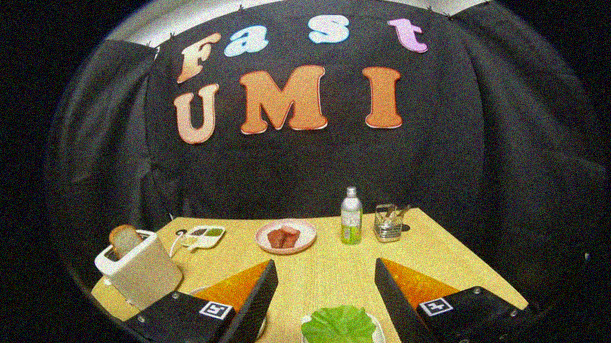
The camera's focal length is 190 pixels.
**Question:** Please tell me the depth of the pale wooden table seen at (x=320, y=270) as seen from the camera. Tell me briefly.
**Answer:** About 41.5 centimeters.

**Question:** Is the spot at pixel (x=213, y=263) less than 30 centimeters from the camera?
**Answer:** no

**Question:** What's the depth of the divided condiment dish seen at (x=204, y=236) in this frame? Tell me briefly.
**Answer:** The depth is 56.7 centimeters.

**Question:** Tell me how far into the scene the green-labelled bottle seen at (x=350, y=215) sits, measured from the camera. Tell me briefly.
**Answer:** Its depth is about 49.8 centimeters.

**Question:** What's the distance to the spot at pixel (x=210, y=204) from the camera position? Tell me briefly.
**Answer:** Depth: 91.2 centimeters.

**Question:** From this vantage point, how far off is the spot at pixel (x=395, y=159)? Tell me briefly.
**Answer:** 72.8 centimeters or so.

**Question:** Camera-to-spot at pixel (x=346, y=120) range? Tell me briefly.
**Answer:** Looks like 72.3 centimeters.

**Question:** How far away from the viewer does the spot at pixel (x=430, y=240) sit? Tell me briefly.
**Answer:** Depth: 45.7 centimeters.

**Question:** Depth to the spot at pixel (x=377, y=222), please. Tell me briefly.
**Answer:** That's 53.0 centimeters.

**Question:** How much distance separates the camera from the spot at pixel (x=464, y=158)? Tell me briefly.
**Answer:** About 66.0 centimeters.

